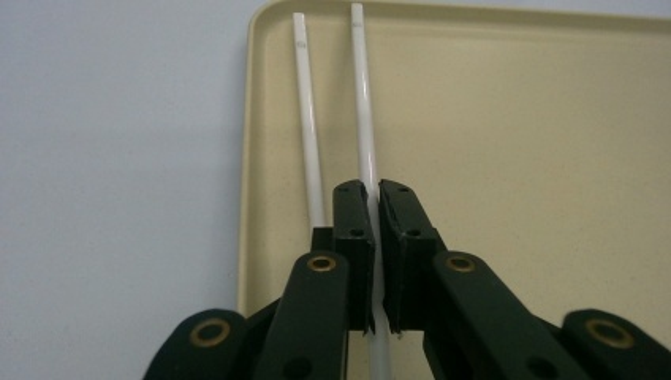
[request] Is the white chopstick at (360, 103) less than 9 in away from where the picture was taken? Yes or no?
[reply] Yes.
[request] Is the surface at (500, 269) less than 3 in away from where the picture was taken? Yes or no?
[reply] No.
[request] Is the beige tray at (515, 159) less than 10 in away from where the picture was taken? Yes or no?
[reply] Yes.
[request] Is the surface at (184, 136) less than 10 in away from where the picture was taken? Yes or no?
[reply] Yes.
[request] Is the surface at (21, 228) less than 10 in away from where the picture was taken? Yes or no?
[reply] Yes.
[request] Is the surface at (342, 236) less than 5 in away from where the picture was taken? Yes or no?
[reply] Yes.
